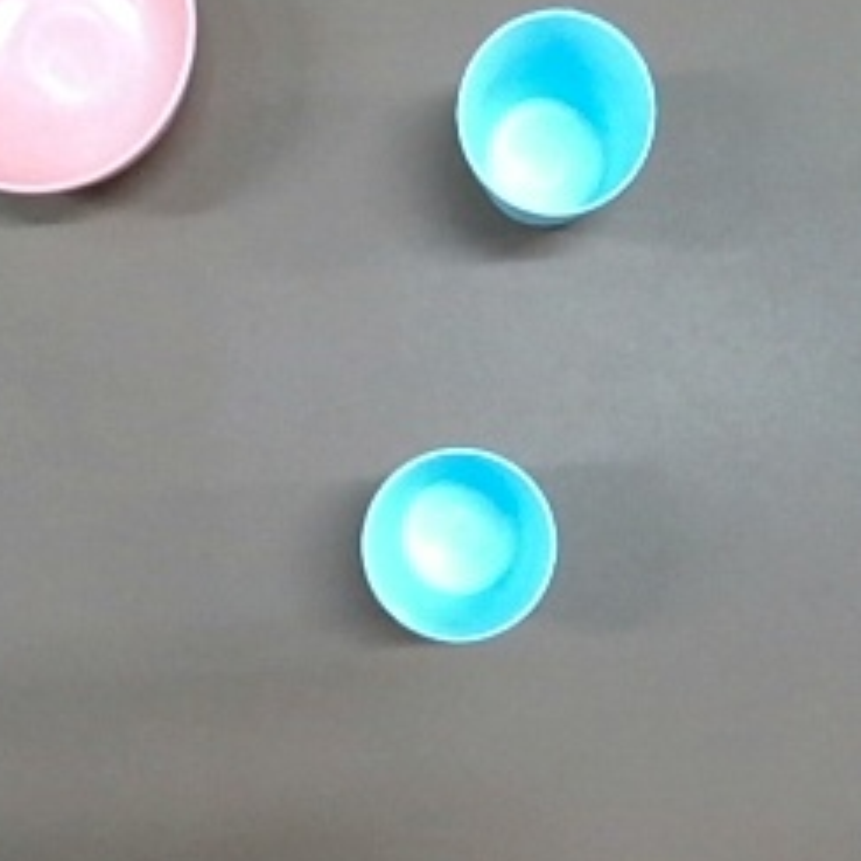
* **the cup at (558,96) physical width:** 0.079 meters.
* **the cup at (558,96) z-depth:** 0.571 meters.
